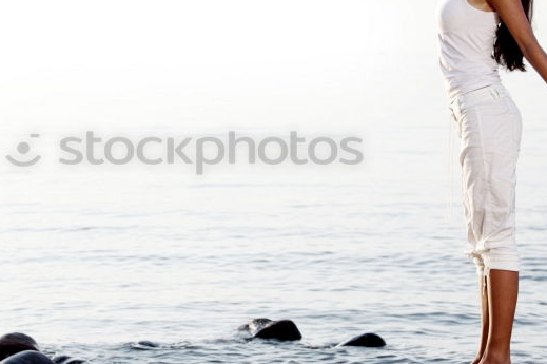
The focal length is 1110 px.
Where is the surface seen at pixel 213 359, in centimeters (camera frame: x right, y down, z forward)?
(-51, 150, 945)

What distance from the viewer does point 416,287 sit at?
43.2ft

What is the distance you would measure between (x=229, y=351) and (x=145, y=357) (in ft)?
2.43

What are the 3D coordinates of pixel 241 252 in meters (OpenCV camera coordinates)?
(-0.45, 1.00, 15.83)

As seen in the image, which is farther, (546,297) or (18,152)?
(18,152)

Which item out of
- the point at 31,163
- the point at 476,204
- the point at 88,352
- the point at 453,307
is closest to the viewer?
the point at 476,204

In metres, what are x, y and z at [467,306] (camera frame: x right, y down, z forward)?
(2.04, 1.31, 12.02)

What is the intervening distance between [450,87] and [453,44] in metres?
0.21

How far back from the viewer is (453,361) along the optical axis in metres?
9.55

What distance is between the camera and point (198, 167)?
2998 cm

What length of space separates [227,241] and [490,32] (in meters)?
11.8

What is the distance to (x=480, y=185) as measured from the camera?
17.4 ft

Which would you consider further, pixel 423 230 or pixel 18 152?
pixel 18 152

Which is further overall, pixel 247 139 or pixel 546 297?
pixel 247 139

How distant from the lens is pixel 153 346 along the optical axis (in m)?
9.82

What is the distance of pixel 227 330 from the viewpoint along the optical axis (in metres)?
10.6

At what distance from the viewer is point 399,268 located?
14.5 metres

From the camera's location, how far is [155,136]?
36468mm

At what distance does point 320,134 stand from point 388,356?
86.1 feet

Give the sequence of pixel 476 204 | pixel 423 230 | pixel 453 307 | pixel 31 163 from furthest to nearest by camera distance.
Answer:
pixel 31 163
pixel 423 230
pixel 453 307
pixel 476 204

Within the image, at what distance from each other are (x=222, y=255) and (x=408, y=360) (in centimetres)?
632

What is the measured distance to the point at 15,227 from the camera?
1846 cm

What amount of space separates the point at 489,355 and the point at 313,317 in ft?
18.4
